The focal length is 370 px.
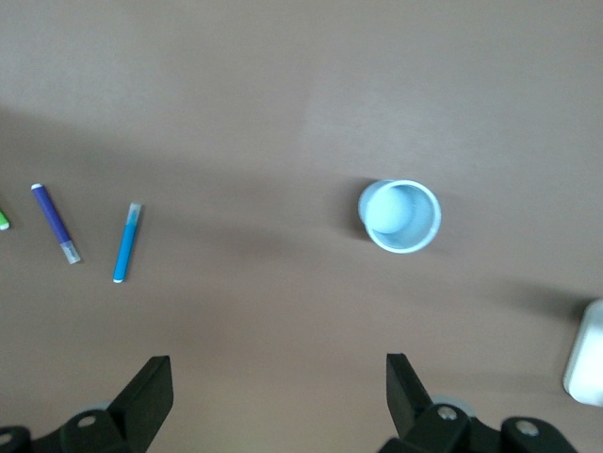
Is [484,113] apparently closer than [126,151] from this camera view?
Yes

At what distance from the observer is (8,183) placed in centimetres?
56.4

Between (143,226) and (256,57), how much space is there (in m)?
0.304

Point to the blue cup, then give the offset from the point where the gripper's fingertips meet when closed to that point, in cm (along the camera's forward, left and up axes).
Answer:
[399,217], offset (37.0, -15.2, 7.5)

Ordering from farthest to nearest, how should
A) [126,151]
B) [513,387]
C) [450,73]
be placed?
[513,387] > [126,151] > [450,73]

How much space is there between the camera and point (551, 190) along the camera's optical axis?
0.520m

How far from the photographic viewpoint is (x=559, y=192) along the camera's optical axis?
52.0 centimetres

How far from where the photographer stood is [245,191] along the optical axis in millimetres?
546

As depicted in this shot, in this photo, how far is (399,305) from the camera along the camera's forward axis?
1.861 feet

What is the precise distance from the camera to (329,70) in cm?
50.6

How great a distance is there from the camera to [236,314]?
1.921 ft

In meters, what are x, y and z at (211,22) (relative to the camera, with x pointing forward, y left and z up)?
(0.502, 0.128, 0.285)

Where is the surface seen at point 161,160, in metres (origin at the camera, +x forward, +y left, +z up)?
(0.544, 0.213, 0.100)

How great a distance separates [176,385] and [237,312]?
0.175m

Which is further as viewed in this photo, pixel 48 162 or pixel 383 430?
pixel 383 430

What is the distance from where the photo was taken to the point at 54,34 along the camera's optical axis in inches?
20.35

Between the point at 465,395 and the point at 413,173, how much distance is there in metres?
0.374

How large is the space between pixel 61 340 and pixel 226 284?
30.8 centimetres
